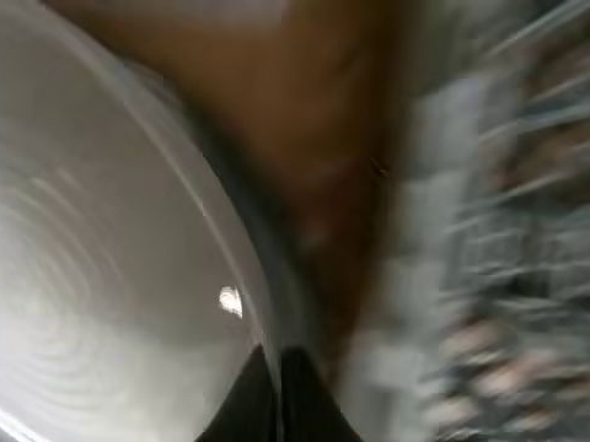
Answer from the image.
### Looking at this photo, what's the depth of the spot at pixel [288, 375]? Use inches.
3.0 inches

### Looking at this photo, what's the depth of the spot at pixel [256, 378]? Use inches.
2.9 inches

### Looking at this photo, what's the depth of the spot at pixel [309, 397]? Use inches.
2.6 inches

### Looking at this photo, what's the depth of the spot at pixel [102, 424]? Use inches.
5.2 inches

